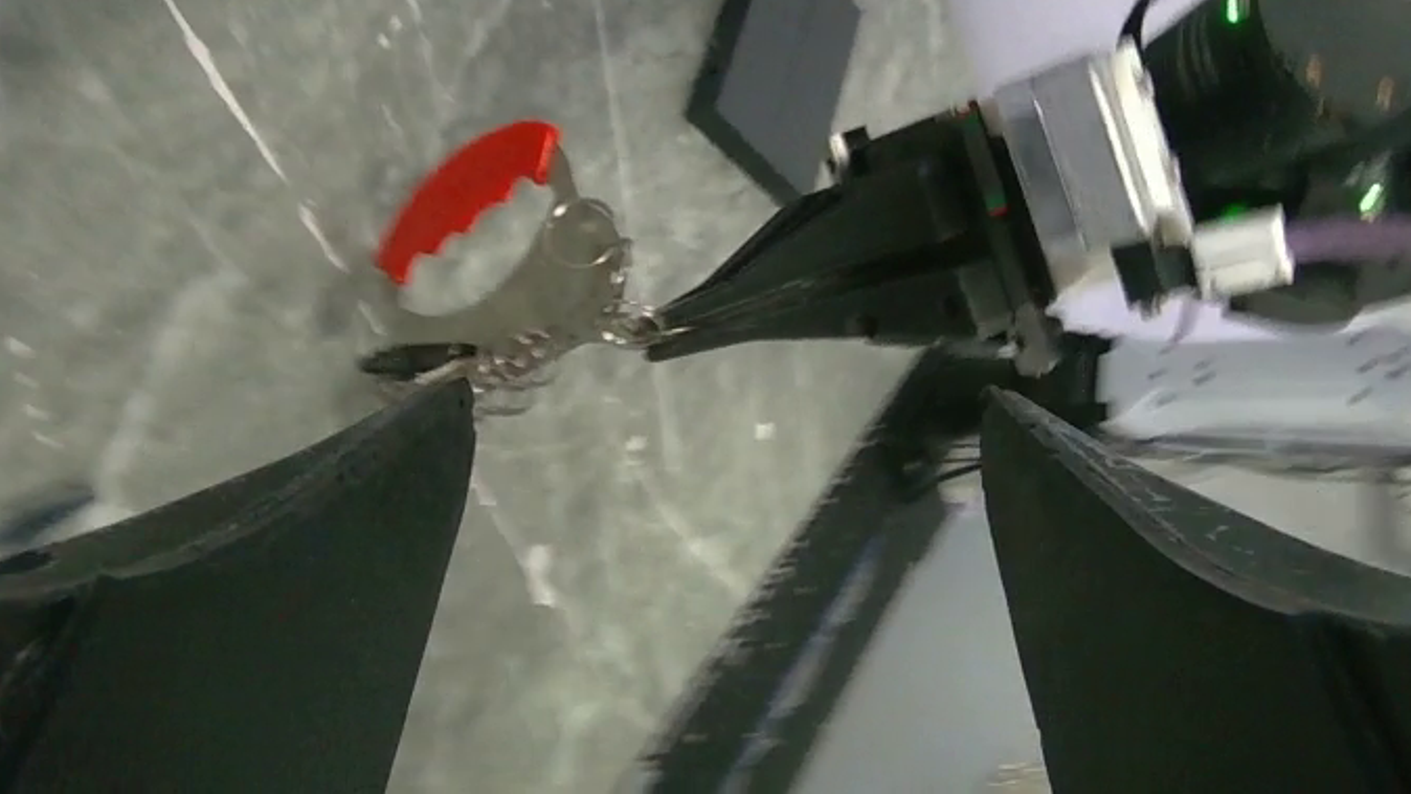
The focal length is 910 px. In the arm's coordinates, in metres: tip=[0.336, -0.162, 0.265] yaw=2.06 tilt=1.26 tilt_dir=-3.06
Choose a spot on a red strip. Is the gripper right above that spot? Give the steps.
Red strip: pixel (472, 197)
Spot straight below the gripper: (169, 420)
Offset right in the picture ≈ 0.097 m
Offset up in the picture ≈ 0.097 m
Picture right, in the arm's axes = (cos(yaw), sin(yaw)) = (cos(2.06), sin(2.06)) = (-0.470, 0.883)
Picture up, in the arm's axes = (-sin(yaw), cos(yaw)) = (-0.883, -0.470)
Move = offset right · picture right + offset up · picture up = 0.097 · (-0.470, 0.883) + 0.097 · (-0.883, -0.470) = (-0.131, 0.040) m
Goal = tip + move = (0.336, -0.162) + (-0.131, 0.040) = (0.205, -0.122) m
Length of the move = √((-0.131)² + 0.040²) = 0.137 m
Lined up (within 0.02 m)? 0.137 ≥ 0.02, so no
